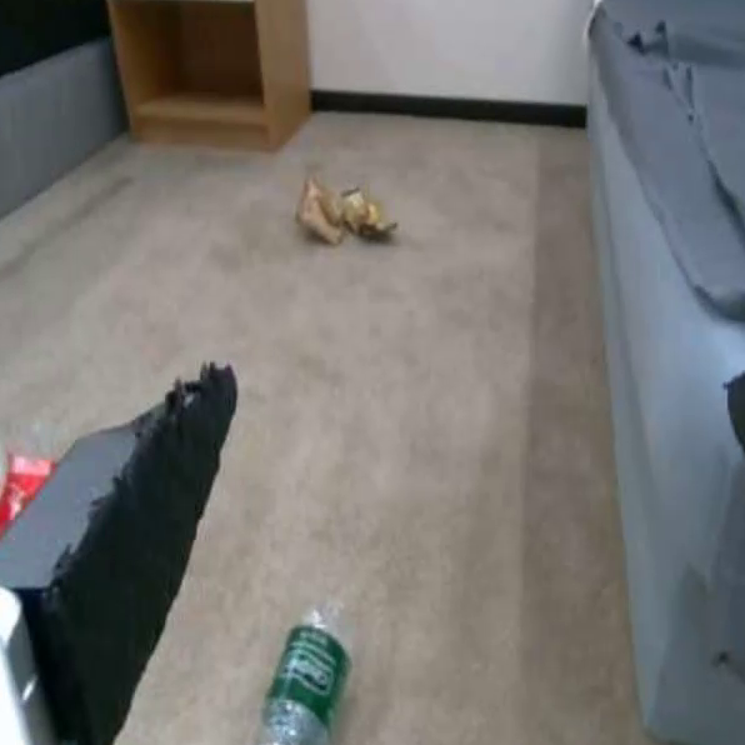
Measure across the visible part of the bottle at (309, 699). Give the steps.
Actual size ≈ 5.7 cm
Endpoints: (270, 688), (337, 708)
Apparent size = √((337 − 270)² + (708 − 688)²) = 70 px
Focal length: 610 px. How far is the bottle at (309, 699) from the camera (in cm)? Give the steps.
Depth = focal length × actual size / apparent size = 610 × 5.7 / 70 = 49.7 cm
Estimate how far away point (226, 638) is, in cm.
60.5
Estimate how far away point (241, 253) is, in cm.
119.7
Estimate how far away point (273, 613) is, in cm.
62.7
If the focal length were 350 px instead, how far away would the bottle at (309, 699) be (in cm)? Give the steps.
Depth = focal length × actual size / apparent size = 350 × 5.7 / 70 = 28.5 cm
